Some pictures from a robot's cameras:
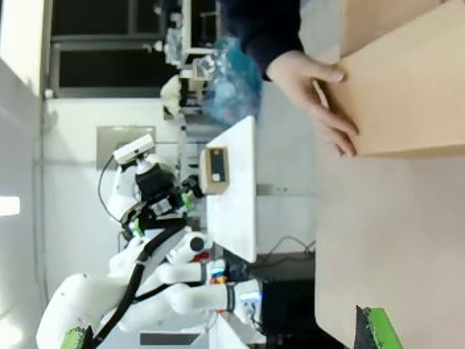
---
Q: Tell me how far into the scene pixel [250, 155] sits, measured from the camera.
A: around 2.00 meters
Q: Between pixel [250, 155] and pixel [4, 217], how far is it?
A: around 2.75 meters
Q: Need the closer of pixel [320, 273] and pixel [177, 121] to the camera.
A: pixel [320, 273]
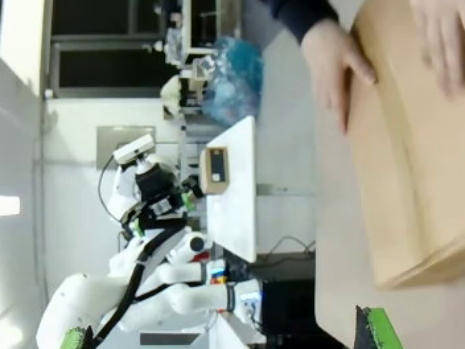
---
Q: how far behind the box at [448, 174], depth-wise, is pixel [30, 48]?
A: around 3.81 meters
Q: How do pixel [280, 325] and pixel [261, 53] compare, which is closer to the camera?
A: pixel [280, 325]
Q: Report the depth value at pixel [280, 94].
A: around 3.66 meters
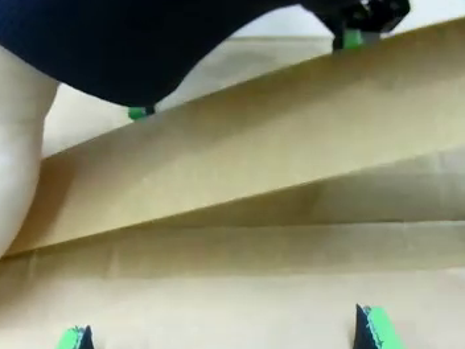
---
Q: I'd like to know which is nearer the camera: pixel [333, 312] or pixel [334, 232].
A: pixel [333, 312]
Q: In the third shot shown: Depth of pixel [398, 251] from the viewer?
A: around 0.18 meters
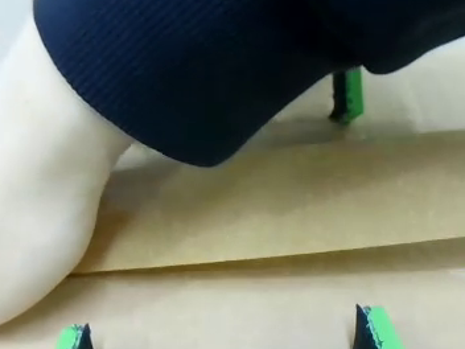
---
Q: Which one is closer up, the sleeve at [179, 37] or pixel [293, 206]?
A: the sleeve at [179, 37]
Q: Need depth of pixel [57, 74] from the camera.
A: around 0.13 meters
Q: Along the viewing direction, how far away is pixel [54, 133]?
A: around 0.13 meters
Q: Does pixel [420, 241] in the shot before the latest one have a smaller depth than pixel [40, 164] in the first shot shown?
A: yes
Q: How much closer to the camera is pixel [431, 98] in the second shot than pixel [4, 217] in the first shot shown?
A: 3.34 meters
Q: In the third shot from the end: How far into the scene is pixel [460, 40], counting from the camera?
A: around 0.40 meters
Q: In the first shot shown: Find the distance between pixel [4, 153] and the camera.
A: around 3.83 meters
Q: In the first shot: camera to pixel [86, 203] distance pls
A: around 4.98 meters
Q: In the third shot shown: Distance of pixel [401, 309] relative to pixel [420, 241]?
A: around 0.03 meters
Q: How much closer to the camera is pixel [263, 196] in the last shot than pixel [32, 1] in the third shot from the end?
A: 4.02 meters
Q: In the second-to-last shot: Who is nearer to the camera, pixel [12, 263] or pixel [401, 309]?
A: pixel [401, 309]
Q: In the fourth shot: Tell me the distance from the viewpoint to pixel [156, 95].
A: around 0.13 meters
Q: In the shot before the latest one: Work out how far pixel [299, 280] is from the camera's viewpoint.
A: around 0.17 meters
